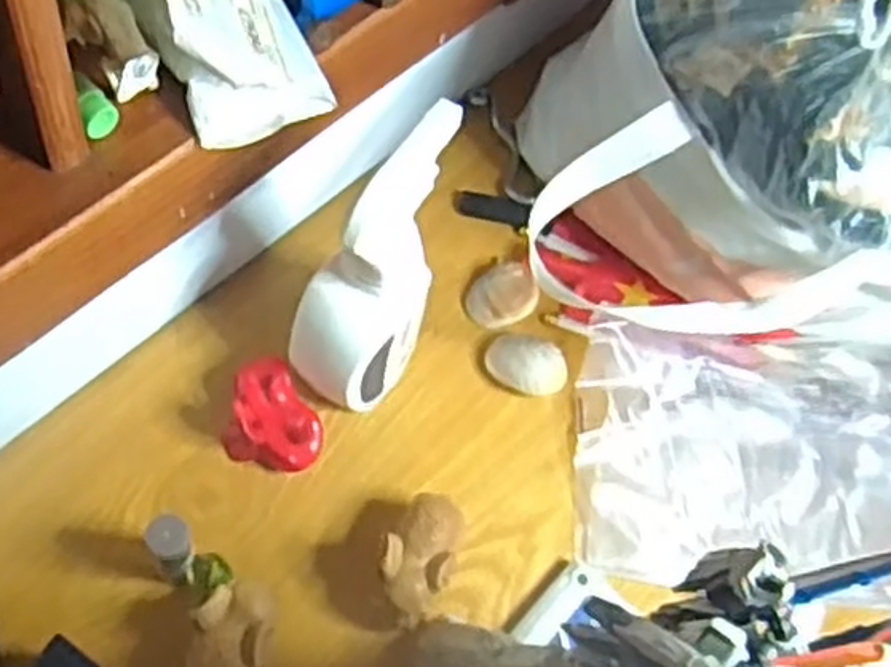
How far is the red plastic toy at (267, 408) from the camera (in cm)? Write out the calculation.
Edges: (273, 357), (273, 471)
Actual size ≈ 7.4 cm
Size in the image = 471 - 357 = 114 px
Focal length ≈ 1040 px
Distance from the camera = focal length · actual size / size in the image = 1040 · 7.4 / 114 = 67.5 cm
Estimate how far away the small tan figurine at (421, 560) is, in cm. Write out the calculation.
Edges: (438, 494), (409, 628)
Actual size ≈ 8.2 cm
Size in the image = √((438 - 409)² + (628 - 494)²) = 137 px
Distance from the camera = focal length · actual size / size in the image = 1040 · 8.2 / 137 = 62.2 cm
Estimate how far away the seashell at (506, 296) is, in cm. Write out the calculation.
Edges: (464, 296), (539, 296)
Actual size ≈ 5.3 cm
Size in the image = 539 - 464 = 75 px
Distance from the camera = focal length · actual size / size in the image = 1040 · 5.3 / 75 = 73.5 cm
